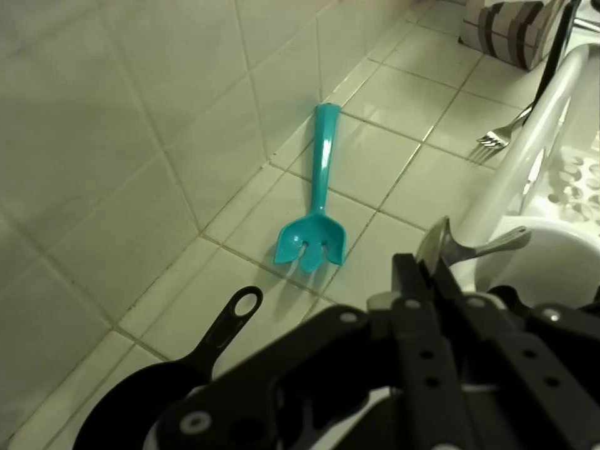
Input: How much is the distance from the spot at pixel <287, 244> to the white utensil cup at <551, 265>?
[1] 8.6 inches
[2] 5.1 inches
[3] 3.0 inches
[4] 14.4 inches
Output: [1]
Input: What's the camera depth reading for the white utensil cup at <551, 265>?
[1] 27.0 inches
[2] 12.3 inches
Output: [2]
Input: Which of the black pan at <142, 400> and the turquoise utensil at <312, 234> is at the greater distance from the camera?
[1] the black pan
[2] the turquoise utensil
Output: [2]
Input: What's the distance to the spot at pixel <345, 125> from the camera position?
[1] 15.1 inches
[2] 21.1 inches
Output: [2]
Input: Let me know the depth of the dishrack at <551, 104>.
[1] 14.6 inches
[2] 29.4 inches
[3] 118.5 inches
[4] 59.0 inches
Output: [1]
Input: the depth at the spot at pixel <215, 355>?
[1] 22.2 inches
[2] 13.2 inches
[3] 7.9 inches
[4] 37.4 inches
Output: [2]
